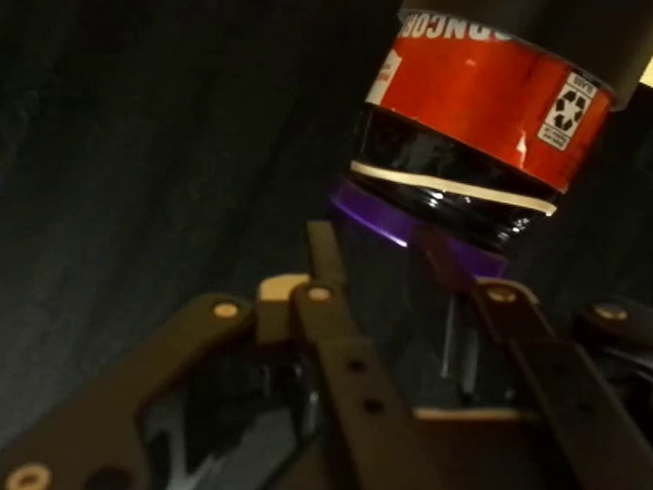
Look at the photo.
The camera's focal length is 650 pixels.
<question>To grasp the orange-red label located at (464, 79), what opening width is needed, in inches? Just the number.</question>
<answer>1.3</answer>
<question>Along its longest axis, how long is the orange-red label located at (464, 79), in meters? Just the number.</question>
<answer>0.067</answer>
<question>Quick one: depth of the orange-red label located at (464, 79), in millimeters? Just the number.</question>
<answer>188</answer>
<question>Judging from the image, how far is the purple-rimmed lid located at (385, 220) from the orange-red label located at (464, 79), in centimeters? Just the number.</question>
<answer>4.8</answer>
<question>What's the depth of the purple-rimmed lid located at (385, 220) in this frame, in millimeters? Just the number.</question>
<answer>199</answer>
